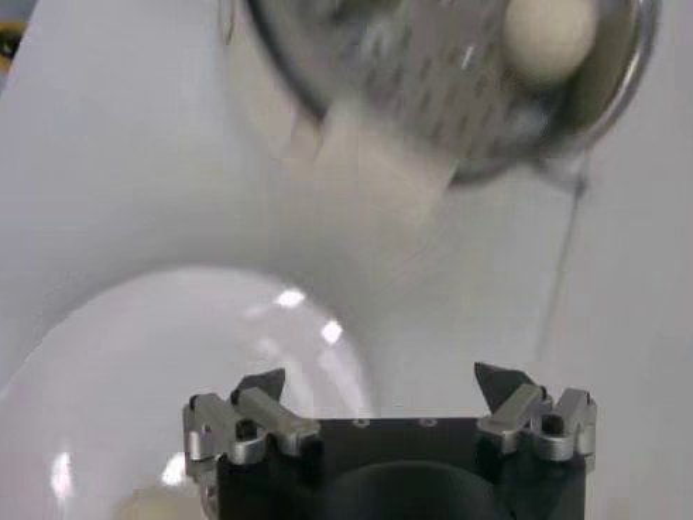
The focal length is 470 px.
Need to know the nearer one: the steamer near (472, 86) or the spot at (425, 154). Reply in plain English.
Should be the spot at (425, 154).
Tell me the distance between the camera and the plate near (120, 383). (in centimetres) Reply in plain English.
I'd estimate 38.6 centimetres.
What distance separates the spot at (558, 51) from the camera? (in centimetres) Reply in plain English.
About 34.2 centimetres from the camera.
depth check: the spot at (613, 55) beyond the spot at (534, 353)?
No.
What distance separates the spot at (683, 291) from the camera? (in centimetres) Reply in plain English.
Maybe 43.4 centimetres.
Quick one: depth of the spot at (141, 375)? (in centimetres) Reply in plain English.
Its depth is about 39.2 centimetres.
